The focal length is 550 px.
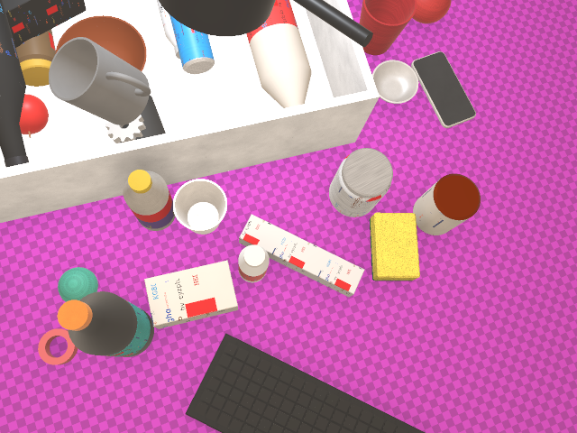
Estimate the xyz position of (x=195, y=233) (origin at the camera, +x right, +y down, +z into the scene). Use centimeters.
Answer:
(-15.1, 2.7, 89.3)

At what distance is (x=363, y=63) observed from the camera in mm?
808

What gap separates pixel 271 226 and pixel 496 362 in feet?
1.380

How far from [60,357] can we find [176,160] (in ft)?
1.101

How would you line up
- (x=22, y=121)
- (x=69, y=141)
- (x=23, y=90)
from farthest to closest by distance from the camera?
(x=69, y=141) → (x=22, y=121) → (x=23, y=90)

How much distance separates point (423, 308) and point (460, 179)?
216 mm

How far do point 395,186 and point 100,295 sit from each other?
0.520 metres

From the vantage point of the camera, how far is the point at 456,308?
90.1 cm

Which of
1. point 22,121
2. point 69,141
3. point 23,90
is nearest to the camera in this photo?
point 23,90

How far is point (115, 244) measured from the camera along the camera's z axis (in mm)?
877

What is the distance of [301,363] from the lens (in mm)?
855

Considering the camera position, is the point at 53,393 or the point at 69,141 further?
the point at 69,141

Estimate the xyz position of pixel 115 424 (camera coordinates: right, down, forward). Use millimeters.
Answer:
(-254, 305, 809)

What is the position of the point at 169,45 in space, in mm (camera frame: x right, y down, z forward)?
(-211, -302, 973)

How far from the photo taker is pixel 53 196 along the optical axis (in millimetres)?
823

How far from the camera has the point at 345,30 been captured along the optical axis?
29.03 inches

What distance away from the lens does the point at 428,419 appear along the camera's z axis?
85.1 centimetres

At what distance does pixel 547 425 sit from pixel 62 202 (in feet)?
2.742

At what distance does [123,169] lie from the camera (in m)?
0.797

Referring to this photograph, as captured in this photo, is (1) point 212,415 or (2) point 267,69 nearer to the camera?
(1) point 212,415

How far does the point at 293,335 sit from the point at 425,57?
55.5 centimetres

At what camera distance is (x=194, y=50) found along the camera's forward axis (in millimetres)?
874
